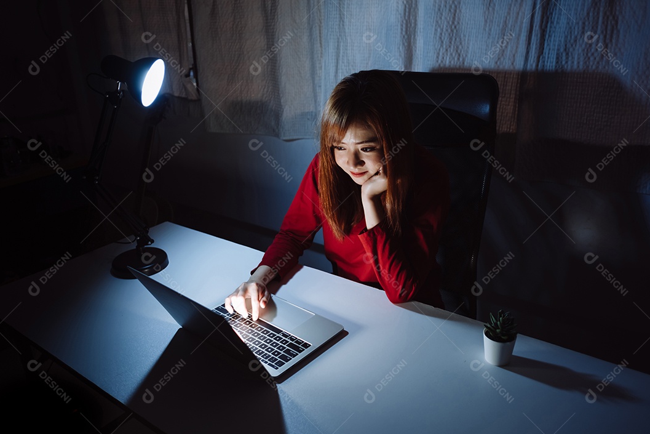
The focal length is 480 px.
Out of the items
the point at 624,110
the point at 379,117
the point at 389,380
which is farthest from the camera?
the point at 624,110

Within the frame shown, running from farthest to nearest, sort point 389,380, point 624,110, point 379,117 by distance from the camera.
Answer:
point 624,110, point 379,117, point 389,380

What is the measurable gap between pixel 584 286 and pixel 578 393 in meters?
1.04

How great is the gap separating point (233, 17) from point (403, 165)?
1.48 metres

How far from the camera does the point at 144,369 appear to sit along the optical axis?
1.01 metres

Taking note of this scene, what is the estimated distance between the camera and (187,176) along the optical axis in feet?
10.0

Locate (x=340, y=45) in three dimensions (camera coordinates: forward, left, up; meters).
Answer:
(2.00, -0.07, 0.71)

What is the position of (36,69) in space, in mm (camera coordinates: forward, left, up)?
(3115, 1867, 955)

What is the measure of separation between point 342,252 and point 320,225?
0.37ft

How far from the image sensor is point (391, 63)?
1897 millimetres

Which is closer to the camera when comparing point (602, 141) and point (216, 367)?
point (216, 367)

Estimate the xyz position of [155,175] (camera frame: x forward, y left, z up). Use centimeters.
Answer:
(324, 114, 28)

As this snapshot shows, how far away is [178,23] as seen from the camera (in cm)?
250

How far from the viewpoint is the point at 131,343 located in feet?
3.59

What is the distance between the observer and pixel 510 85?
1.64 m

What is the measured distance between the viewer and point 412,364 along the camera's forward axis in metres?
0.98

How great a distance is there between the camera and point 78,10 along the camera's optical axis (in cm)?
309

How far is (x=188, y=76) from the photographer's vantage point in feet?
8.46

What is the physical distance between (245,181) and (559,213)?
165cm

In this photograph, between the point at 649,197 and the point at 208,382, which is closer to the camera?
the point at 208,382

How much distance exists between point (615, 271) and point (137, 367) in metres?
1.60

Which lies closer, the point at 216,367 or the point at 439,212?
the point at 216,367

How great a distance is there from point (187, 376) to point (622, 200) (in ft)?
4.87
